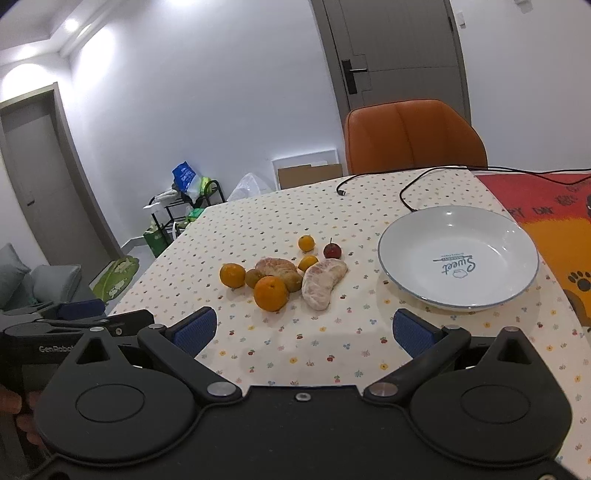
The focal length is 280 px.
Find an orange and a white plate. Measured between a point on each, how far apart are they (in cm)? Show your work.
Orange: at (272, 294), depth ≈ 32.4 cm
White plate: at (454, 257), depth ≈ 32.7 cm
Gap across the image ≈ 24.1 cm
Depth gap = 32.7 - 32.4 = 0.3 cm
Straight-line distance = sqrt(gap across the image^2 + depth gap^2) = sqrt(24.1^2 + 0.3^2) = 24.1 cm
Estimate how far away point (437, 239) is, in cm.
36.4
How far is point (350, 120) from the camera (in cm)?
71.1
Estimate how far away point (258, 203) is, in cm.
66.9
